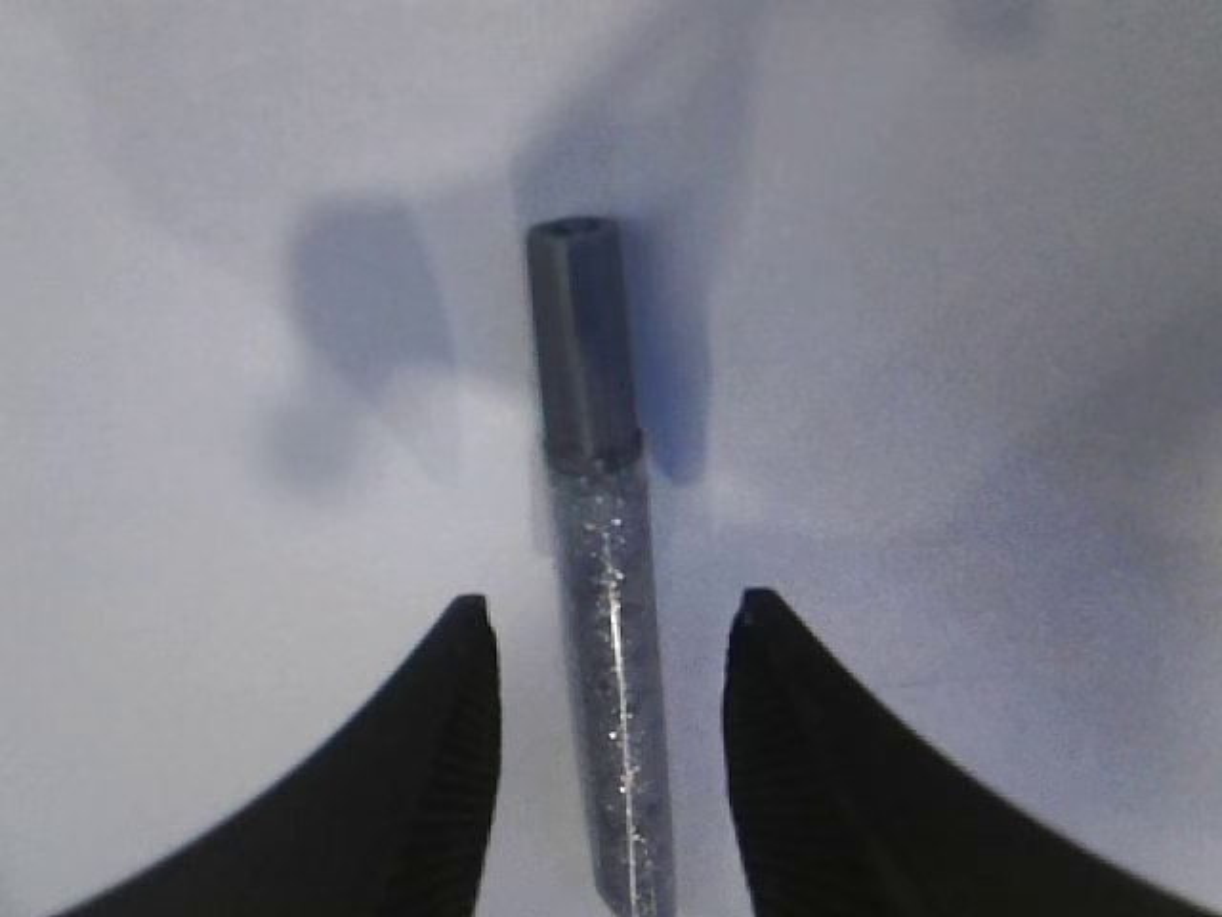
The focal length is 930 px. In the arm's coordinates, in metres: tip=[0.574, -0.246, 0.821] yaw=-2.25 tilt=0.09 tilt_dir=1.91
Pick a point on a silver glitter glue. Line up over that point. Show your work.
Silver glitter glue: at (594, 480)
Going straight down, the gripper lands at: (608, 556)
Error right in the image ≈ -0.001 m
Error up in the image ≈ 0.013 m
Image right, in the arm's axes = (cos(yaw), sin(yaw)) = (cos(-2.25), sin(-2.25)) = (-0.628, -0.778)
Image up, in the arm's axes = (-sin(yaw), cos(yaw)) = (0.778, -0.628)
Move = error right · image right + error up · image up = -0.001 · (-0.628, -0.778) + 0.013 · (0.778, -0.628) = (0.011, -0.007) m
Target = tip + move = (0.574, -0.246) + (0.011, -0.007) = (0.585, -0.253) m
Distance to move = √(0.011² + (-0.007)²) = 0.013 m
Lined up already (within 0.02 m)? 0.013 < 0.02, so yes
